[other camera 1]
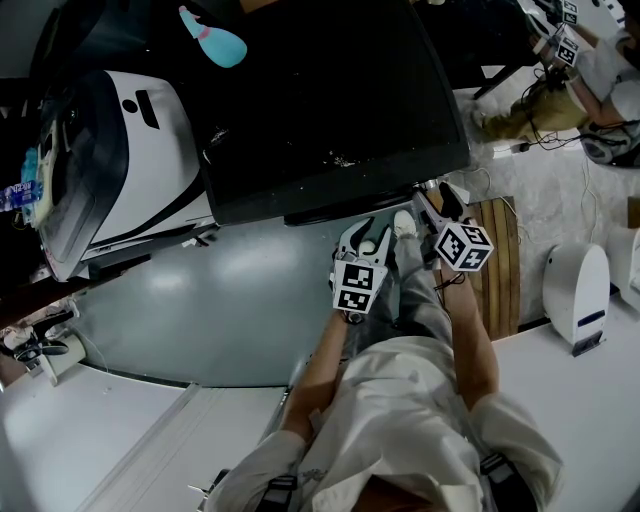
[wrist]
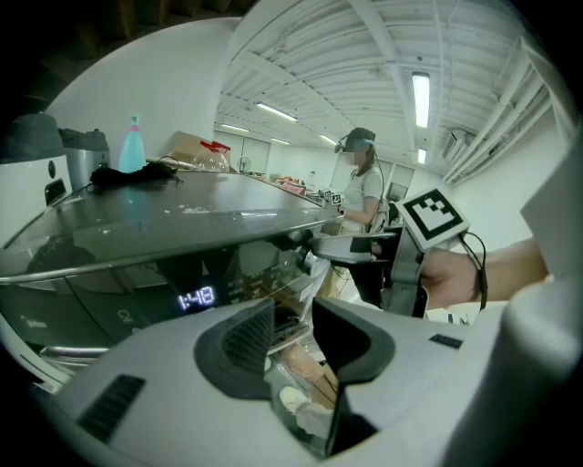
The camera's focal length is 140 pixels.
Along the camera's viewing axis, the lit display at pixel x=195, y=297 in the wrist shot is 4.0 inches out.
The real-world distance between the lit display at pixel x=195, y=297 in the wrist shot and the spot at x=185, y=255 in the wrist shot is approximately 1.8 inches.
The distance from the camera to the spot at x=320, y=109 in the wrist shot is 108.1 inches.
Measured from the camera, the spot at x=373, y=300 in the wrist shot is 6.3 inches away.
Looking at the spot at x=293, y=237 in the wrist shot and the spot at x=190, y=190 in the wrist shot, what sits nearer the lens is the spot at x=293, y=237 in the wrist shot.
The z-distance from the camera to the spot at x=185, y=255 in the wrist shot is 3.4 inches.
